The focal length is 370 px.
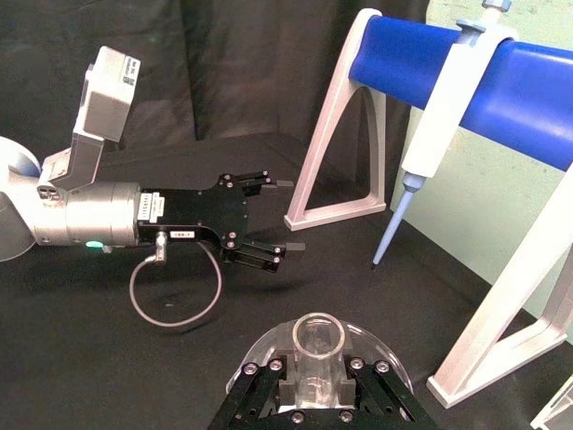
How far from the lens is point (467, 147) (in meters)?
0.76

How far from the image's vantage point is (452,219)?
32.86 inches

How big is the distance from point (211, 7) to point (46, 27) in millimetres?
266

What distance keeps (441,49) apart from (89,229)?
0.34m

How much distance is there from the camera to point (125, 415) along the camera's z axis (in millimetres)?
290

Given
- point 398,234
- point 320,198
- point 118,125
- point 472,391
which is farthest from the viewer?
point 320,198

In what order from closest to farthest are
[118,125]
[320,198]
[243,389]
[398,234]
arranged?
1. [243,389]
2. [118,125]
3. [398,234]
4. [320,198]

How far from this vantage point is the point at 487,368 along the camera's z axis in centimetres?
33.1

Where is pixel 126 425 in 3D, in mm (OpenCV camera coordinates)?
(-126, 166, 284)

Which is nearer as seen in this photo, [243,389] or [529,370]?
[243,389]

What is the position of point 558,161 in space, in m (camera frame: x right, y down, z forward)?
(0.180, -0.035, 0.241)

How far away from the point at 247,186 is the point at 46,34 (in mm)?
454

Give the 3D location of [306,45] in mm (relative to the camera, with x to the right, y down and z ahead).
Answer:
(40, -343, 738)

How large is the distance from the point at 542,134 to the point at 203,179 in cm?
49.6

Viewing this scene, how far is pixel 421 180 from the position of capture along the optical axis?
318 mm

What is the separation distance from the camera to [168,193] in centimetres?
33.7

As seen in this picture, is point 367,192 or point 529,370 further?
point 367,192

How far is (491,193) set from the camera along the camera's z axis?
73.5 cm

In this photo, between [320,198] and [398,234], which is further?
[320,198]

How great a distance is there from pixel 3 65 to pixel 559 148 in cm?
71.8

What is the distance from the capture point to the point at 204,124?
763 mm

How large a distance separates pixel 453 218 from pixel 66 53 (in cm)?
82.1

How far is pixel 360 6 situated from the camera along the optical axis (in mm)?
712
